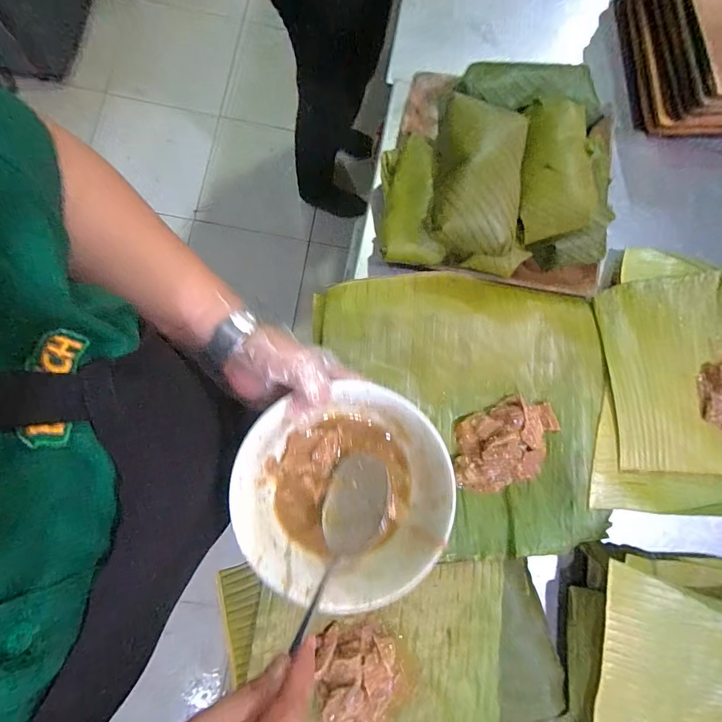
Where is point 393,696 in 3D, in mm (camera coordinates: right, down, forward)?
(34, 349, 413)

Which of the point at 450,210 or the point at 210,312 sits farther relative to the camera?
the point at 450,210

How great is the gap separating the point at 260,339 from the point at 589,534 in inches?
16.14

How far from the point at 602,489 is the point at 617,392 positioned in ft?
0.37

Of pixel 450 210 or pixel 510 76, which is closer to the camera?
pixel 450 210

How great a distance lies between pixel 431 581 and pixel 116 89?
1998 mm

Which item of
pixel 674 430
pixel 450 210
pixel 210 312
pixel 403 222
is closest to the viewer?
pixel 210 312

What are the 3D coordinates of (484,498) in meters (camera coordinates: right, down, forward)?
(0.138, 0.154, 0.446)

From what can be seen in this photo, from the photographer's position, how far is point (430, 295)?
1.482ft

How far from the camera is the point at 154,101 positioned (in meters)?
1.55

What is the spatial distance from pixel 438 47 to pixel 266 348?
0.53m

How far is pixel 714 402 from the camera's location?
477mm

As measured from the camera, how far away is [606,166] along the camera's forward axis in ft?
1.49

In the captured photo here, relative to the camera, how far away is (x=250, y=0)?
167.1 centimetres

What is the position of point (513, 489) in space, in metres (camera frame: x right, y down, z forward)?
(0.171, 0.144, 0.446)

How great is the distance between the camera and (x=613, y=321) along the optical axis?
0.47 meters

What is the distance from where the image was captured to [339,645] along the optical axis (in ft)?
1.33

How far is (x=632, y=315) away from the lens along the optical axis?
1.571 ft

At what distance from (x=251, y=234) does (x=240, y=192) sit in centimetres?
16.4

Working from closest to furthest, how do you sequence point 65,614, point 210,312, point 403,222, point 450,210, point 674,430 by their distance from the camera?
point 65,614, point 210,312, point 450,210, point 403,222, point 674,430

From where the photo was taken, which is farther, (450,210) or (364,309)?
(364,309)

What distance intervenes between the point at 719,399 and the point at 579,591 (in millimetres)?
283

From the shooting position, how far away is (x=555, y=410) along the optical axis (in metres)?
0.45
